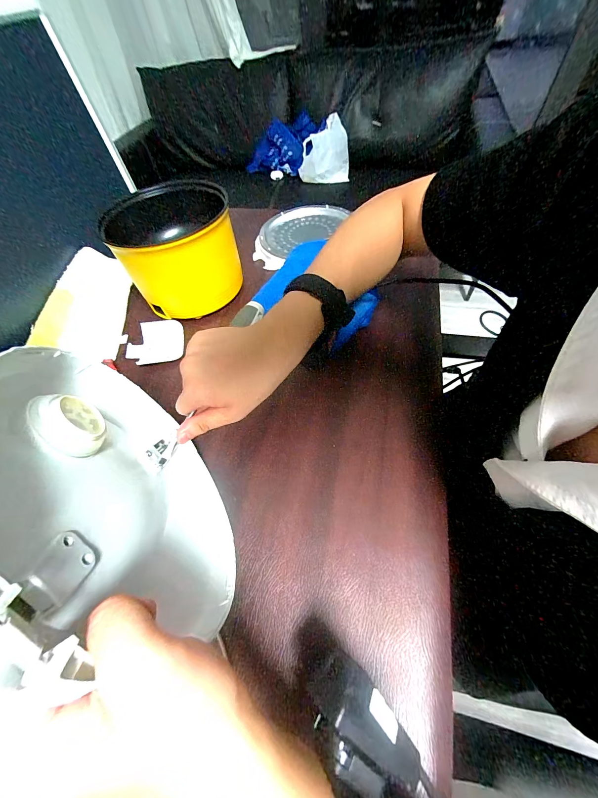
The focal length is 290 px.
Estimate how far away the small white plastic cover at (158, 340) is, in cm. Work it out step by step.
Opposite edges: (126, 346), (184, 346)
True span ≈ 8.3 cm
Span in pixels = 184 - 126 = 58 px
Depth = focal length × true span / span in pixels = 290 × 8.3 / 58 = 41.5 cm
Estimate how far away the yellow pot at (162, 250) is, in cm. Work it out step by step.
Opposite edges: (100, 235), (235, 235)
True span ≈ 20.7 cm
Span in pixels = 235 - 100 = 135 px
Depth = focal length × true span / span in pixels = 290 × 20.7 / 135 = 44.5 cm
